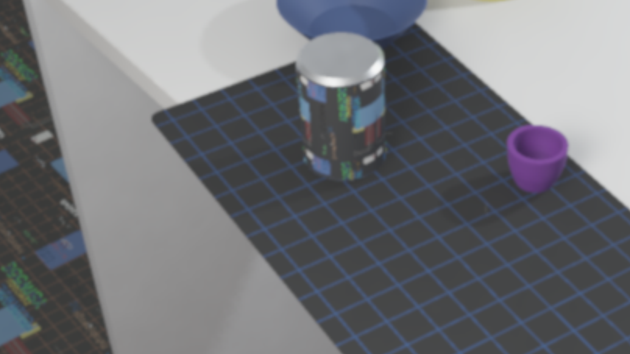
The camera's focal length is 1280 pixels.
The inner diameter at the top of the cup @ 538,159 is 1.7 inches.
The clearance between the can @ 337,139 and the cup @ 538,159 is 4.3 inches.
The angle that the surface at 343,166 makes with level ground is 90°.
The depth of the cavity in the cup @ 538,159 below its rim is 1.5 inches.
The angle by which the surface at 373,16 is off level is 1°.
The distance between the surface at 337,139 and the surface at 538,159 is 6.8 inches.
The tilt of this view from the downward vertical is 50°.
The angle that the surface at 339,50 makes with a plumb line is 90°.
